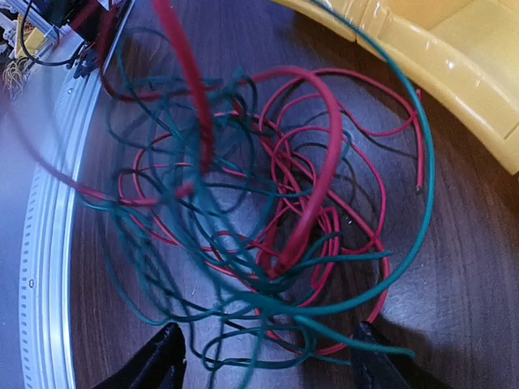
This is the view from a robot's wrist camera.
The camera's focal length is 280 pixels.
For the TCP to aim directly at the yellow bin at <458, 60>, the required in-plane correction is 9.5 centimetres right and 10.6 centimetres up.
The fingertips would come level with the yellow bin at <458, 60> after a forward move of 5.7 centimetres.
